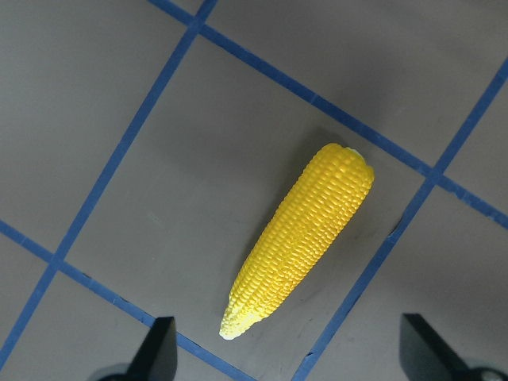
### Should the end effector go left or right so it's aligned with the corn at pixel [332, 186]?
Right.

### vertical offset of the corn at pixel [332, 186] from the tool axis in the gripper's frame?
Up 49 mm.

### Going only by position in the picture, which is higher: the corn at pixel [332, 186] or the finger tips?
The corn at pixel [332, 186].

